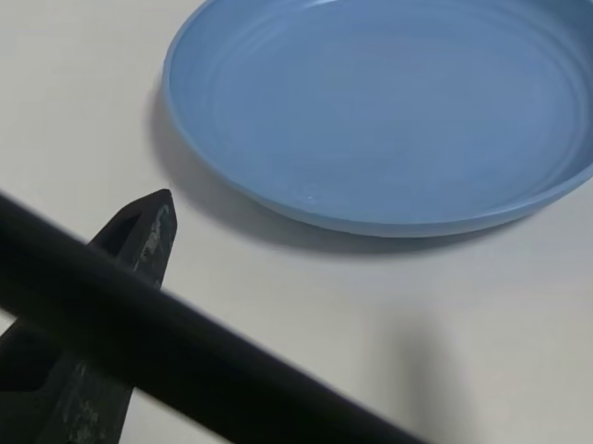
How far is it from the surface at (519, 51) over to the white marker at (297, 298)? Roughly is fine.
There isn't a white marker in this view.
i need the depth for the blue plate at (402, 86)
Roughly is fine.
282 millimeters
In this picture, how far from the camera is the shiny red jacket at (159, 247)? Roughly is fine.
I can't answer that: there isn't a shiny red jacket in the photo.
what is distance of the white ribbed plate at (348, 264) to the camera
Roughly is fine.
I can't find the white ribbed plate in this picture.
